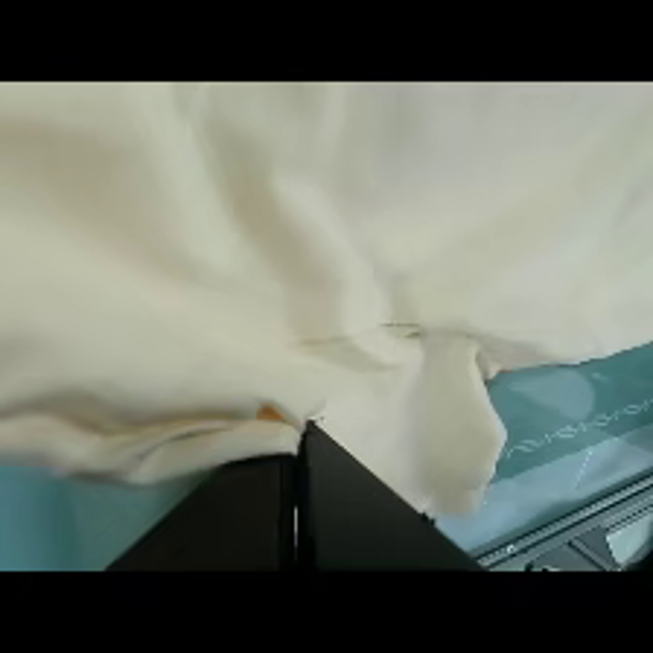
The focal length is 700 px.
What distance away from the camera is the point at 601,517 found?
44.8 cm

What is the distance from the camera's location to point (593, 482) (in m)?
0.432

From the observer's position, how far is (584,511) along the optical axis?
437 millimetres

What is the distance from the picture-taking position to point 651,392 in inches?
16.15

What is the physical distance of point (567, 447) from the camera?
0.380m

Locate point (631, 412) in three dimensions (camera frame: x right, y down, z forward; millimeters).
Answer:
(191, 44, 410)

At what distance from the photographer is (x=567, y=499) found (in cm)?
41.9

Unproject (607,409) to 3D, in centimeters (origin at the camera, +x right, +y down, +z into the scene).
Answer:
(16.7, 4.0, 38.6)

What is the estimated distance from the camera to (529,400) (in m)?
0.324

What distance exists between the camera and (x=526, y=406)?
325 millimetres

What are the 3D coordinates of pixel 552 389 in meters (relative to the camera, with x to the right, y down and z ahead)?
(0.118, 0.024, 0.332)

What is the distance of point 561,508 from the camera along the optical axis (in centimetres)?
42.0
